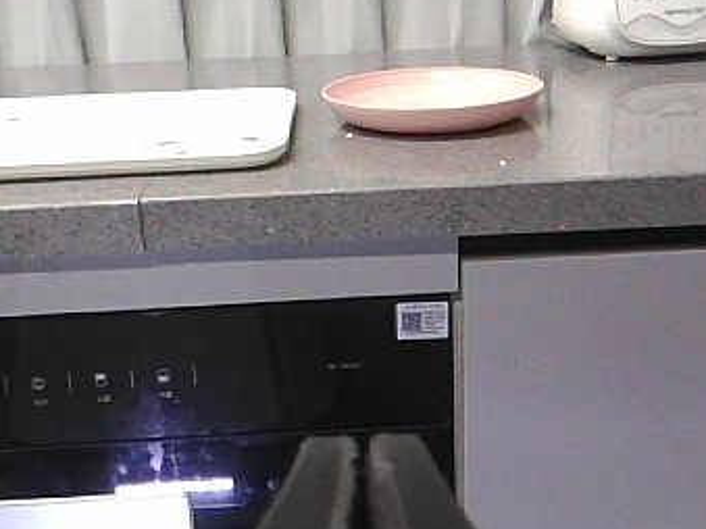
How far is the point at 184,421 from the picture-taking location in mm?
812

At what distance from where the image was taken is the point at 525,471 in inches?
32.59

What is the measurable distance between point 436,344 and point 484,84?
310 millimetres

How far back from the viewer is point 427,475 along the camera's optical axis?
0.104m

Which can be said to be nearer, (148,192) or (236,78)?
(148,192)

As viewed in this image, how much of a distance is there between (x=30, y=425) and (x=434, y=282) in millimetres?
333

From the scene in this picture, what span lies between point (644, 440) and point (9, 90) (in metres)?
0.788

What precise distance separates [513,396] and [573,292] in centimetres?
9.7

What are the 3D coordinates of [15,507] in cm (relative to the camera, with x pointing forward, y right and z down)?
(83.5, -26.9, 19.4)

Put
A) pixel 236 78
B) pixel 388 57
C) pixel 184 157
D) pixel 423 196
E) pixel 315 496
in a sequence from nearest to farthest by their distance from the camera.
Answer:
pixel 315 496
pixel 423 196
pixel 184 157
pixel 236 78
pixel 388 57

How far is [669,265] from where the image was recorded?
30.11 inches

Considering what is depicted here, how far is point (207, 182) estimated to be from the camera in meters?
0.771

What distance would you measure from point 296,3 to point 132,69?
0.753 ft

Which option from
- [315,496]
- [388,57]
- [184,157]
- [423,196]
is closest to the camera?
[315,496]

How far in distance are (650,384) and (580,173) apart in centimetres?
18.1

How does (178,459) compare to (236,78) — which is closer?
(178,459)

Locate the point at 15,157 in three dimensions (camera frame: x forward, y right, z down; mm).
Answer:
(845, -274, -87)

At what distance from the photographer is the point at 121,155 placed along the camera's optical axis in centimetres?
83.7

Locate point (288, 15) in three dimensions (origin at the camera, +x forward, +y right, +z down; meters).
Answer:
(1.336, -0.083, -0.322)

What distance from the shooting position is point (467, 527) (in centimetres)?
9.4

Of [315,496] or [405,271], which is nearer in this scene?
[315,496]

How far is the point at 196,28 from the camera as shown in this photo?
4.401ft

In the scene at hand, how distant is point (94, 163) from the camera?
0.789m
